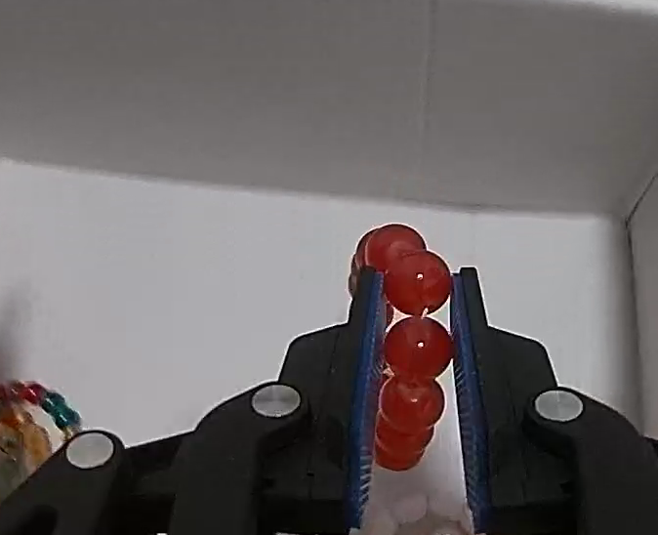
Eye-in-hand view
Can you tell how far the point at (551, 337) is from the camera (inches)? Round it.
~9 inches
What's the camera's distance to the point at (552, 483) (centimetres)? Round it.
~7 centimetres
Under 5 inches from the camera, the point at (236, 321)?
No
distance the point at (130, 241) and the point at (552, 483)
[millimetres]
~227 millimetres
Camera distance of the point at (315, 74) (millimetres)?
~187 millimetres
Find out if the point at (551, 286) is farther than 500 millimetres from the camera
No
